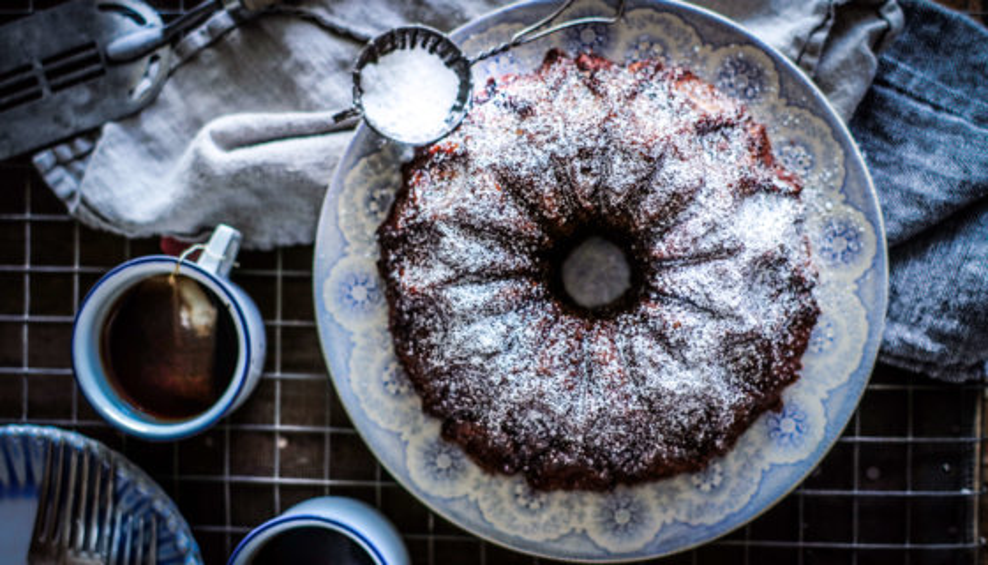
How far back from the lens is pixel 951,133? 56.4 cm
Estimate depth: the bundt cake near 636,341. 52.4 cm
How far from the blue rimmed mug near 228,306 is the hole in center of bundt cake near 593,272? 19.4 cm
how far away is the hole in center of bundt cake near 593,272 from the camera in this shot 58.1 cm
